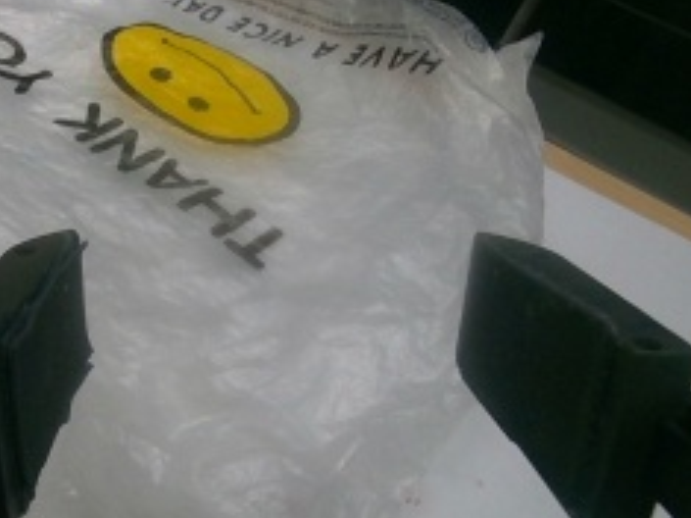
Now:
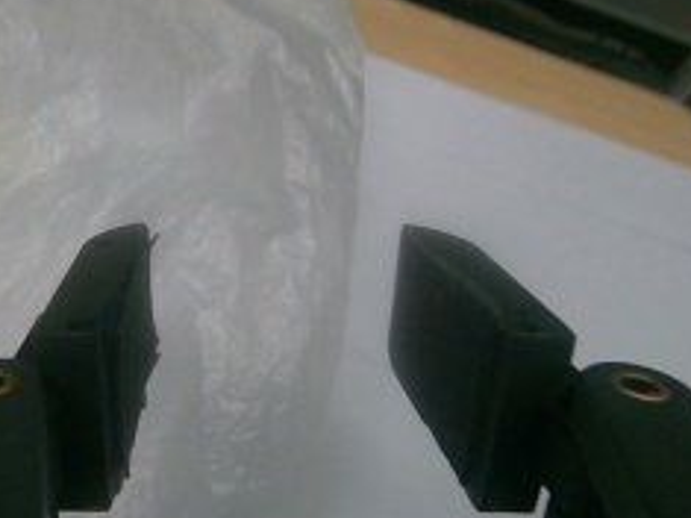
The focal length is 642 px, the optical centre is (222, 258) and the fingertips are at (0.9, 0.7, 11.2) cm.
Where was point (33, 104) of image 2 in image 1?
[351, 124]
